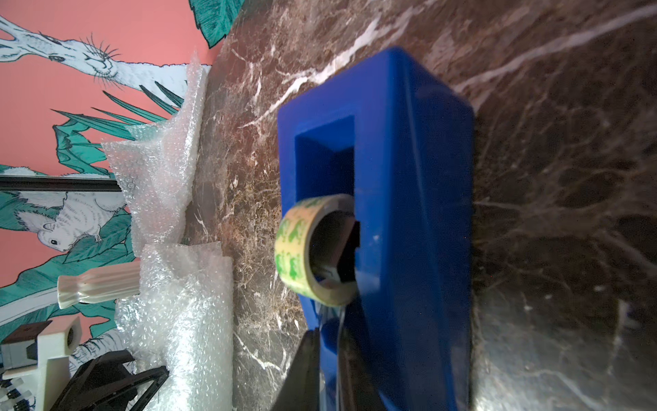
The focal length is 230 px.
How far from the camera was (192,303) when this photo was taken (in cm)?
27.2

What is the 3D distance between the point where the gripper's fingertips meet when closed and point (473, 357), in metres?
0.072

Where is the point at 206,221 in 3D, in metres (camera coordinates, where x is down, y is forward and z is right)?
(0.017, 0.380, -0.196)

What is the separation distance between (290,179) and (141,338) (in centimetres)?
29.7

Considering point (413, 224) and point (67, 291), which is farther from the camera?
point (67, 291)

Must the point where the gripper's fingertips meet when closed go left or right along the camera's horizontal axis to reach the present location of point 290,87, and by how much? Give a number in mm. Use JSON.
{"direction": "left", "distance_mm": 32}

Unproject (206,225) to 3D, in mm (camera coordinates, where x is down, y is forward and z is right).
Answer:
(23, 381, -197)

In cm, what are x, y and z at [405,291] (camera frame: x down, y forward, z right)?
(2.3, 7.0, 2.5)

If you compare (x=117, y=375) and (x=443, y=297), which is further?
(x=117, y=375)

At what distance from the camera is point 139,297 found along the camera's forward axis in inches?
10.19

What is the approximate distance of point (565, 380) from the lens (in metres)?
0.086

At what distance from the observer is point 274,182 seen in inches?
8.88

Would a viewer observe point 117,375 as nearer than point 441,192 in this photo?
No

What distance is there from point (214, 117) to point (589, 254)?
1.257ft

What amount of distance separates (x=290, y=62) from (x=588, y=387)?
0.247 meters

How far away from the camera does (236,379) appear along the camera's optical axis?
1.040 ft

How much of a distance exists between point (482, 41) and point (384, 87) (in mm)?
76

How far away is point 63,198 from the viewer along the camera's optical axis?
2.196 feet

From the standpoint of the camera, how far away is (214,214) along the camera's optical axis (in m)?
0.352

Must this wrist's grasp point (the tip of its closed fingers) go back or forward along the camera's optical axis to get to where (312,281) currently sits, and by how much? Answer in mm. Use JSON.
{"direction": "back", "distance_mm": 22}

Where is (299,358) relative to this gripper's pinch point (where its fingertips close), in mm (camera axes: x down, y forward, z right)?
(-6, -20, -9)

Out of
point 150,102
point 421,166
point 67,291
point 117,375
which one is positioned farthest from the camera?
point 150,102

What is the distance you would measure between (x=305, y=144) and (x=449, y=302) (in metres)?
0.081

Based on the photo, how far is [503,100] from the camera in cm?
9.6

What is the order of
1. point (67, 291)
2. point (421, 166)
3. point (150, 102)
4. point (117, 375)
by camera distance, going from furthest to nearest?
point (150, 102)
point (67, 291)
point (117, 375)
point (421, 166)

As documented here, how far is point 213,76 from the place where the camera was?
328 millimetres

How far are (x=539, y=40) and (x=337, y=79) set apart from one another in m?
0.082
